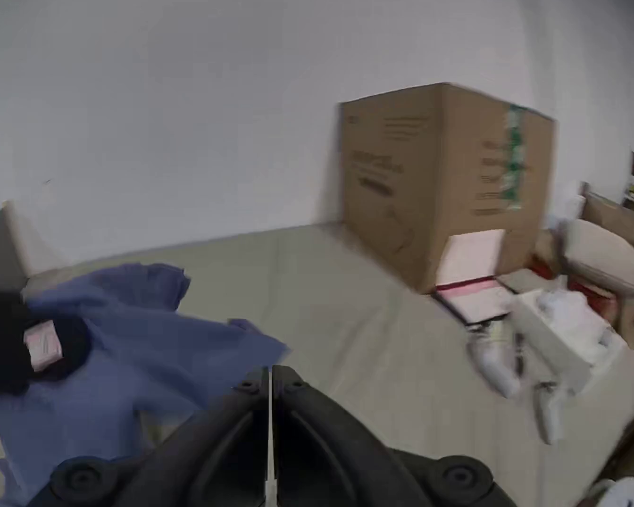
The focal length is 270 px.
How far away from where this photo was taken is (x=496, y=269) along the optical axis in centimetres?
69.7

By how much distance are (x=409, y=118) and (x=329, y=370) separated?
58.7 cm

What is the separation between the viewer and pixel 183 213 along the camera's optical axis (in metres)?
0.952

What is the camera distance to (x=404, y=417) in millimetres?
353

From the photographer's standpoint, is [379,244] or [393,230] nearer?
[393,230]

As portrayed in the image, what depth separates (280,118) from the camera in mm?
923

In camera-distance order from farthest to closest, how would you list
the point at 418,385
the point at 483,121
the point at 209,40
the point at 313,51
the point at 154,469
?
the point at 313,51, the point at 209,40, the point at 483,121, the point at 418,385, the point at 154,469

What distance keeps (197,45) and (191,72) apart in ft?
0.374

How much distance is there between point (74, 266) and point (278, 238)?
0.919m

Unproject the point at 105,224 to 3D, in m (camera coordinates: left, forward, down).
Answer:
(0.853, 0.854, -0.128)

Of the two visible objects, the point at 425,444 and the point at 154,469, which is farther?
the point at 425,444

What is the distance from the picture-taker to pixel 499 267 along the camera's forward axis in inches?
27.66

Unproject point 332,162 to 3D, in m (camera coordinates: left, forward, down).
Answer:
(-0.072, 1.058, -0.367)

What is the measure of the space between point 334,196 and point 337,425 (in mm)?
1093

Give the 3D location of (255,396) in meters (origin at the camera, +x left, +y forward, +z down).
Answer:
(0.019, 0.082, 0.049)

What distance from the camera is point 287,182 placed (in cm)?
103.6

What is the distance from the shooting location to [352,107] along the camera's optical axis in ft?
2.840

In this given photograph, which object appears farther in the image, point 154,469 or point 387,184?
point 387,184

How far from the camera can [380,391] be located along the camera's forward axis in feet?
1.316

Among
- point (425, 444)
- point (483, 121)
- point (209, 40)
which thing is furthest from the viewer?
point (209, 40)

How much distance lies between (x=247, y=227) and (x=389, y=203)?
22.70 inches

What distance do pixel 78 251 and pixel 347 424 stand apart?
4.263 ft

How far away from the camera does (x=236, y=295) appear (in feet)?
2.149
